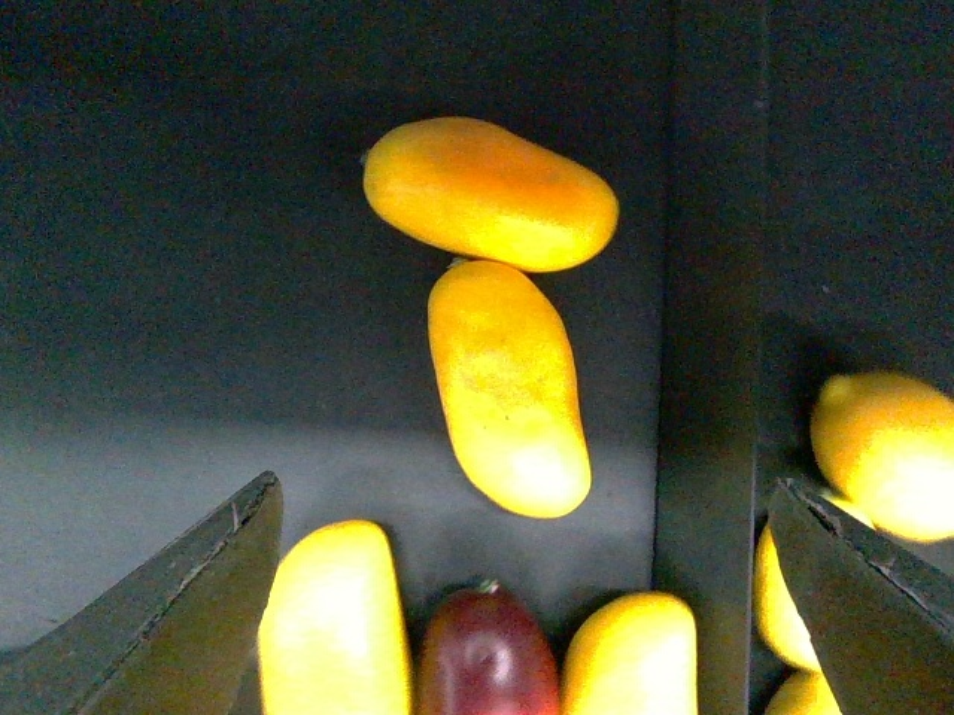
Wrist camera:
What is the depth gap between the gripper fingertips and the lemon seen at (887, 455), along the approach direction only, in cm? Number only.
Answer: 12.8
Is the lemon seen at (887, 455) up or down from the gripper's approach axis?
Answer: down
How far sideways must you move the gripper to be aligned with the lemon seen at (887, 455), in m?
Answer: right: 0.171
